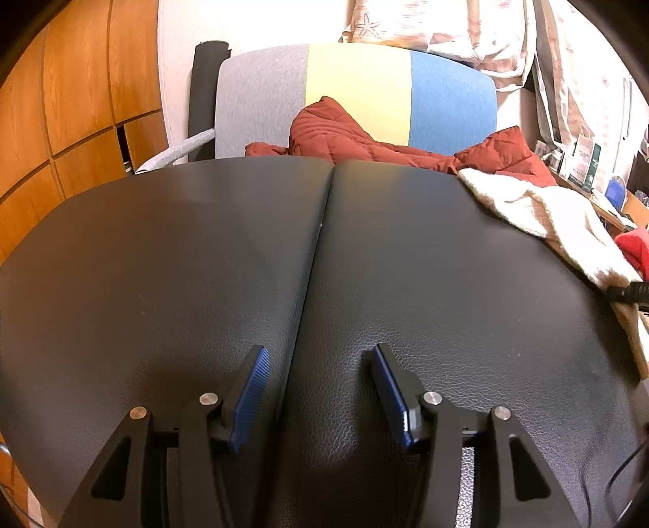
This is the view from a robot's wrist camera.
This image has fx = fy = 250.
What's the depth of pixel (231,377) in this frame, in cm?
Answer: 8.9 cm.
I'd like to know the distance between pixel (466,361) and pixel (501,232). (in cm)
Answer: 19.1 cm.
What's the range from the camera to pixel (464,395), in cm?
Answer: 10.8 cm.
Depth of pixel (168,408) from the viewer, in cm?
Answer: 10.0 cm.
Guess how far pixel (351,406) is from the lens. (in cm)
Answer: 10.8 cm.
Depth of pixel (238,186) from the viewer, in cm?
Answer: 28.4 cm.
What's the z-distance of pixel (501,232) from the camera, in cm?
Answer: 22.8 cm.
i need the depth for pixel (466,361)
(in cm)
Answer: 12.4 cm.
